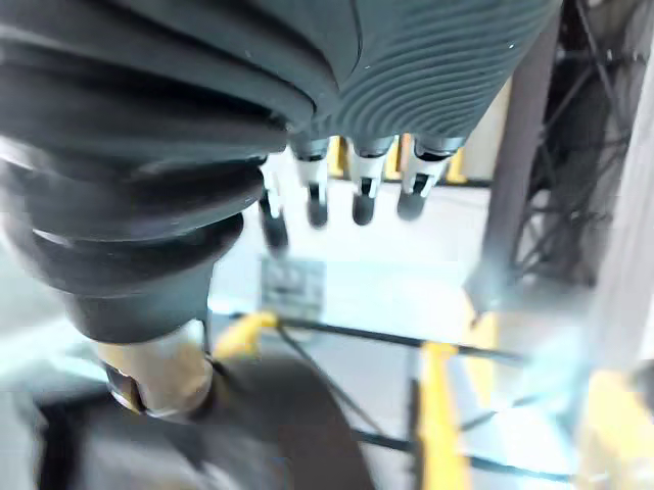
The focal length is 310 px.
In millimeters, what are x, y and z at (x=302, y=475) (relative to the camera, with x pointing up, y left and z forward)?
(-106, 8, 149)

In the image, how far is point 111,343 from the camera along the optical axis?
8.8 centimetres

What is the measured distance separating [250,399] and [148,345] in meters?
0.090

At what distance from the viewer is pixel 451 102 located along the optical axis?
0.073 meters

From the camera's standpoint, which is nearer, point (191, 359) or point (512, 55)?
point (512, 55)

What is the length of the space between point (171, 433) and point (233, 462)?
4.2cm

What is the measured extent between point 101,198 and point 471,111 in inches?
3.42

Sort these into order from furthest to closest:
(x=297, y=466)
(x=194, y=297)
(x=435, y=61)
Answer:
(x=297, y=466) → (x=194, y=297) → (x=435, y=61)

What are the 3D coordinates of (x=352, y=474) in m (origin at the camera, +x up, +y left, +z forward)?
(-0.111, -0.017, 0.157)

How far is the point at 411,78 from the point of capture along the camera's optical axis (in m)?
0.062

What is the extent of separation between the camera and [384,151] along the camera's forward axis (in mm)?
136

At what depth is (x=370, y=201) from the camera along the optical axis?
0.538ft

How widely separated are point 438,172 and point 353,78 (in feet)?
0.274

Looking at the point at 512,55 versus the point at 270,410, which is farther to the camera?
the point at 270,410

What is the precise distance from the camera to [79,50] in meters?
0.034

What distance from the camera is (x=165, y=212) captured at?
0.175 feet

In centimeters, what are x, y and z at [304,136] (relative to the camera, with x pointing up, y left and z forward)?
(3.8, 0.5, 9.6)

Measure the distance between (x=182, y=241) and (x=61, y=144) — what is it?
0.035 meters

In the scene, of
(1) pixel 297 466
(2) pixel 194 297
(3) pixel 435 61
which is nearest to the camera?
(3) pixel 435 61

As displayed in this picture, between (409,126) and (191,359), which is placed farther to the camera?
(191,359)

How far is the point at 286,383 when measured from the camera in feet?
0.608

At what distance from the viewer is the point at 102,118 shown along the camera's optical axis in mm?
39

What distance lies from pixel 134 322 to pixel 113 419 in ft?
0.494
